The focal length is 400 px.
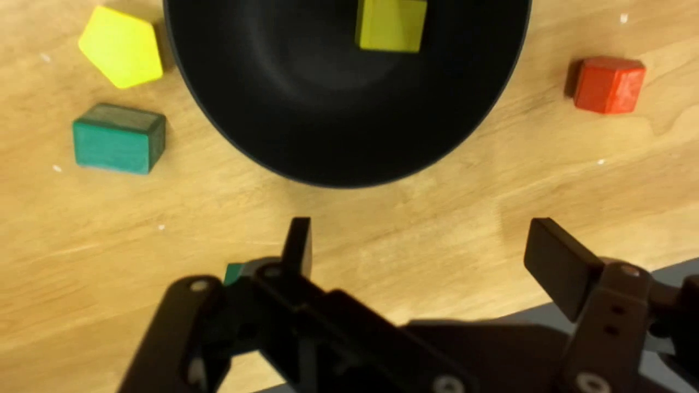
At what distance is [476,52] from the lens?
0.732 feet

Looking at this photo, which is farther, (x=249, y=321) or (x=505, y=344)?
(x=249, y=321)

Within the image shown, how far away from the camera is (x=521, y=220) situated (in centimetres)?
34.1

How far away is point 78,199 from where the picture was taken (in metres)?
0.286

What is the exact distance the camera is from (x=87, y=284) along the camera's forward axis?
324 mm

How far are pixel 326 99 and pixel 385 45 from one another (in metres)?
0.053

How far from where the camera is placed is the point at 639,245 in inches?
14.66

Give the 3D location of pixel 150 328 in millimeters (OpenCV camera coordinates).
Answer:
(-45, 29, 91)

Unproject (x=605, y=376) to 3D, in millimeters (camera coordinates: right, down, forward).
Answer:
(44, 31, 70)

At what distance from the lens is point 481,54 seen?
0.220 meters

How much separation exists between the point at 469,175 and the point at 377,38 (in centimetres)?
13.7

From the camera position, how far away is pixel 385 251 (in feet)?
1.119

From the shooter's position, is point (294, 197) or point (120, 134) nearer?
point (120, 134)

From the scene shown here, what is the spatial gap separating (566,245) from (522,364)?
0.065 meters

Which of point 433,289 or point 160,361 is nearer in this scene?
point 160,361

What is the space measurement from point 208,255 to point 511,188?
25.0 centimetres

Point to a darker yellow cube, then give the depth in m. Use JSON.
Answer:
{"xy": [395, 25], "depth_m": 0.224}

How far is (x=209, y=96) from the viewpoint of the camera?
0.199 metres
